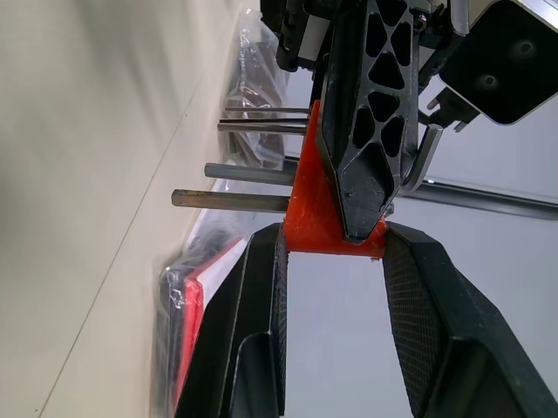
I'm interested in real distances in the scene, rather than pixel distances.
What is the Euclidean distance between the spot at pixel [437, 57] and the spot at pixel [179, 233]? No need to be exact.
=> That's roughly 318 millimetres.
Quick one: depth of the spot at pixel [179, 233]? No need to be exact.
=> Its depth is about 384 millimetres.
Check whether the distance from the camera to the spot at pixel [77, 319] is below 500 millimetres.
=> yes
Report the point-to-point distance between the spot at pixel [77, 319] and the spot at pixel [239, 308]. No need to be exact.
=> ~198 millimetres
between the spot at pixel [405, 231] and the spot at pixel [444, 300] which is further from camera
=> The spot at pixel [405, 231], it's more distant.
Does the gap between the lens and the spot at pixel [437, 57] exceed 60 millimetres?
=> yes
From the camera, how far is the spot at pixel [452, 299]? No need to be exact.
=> It's 63 millimetres away.
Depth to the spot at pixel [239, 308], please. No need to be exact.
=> About 64 millimetres from the camera.
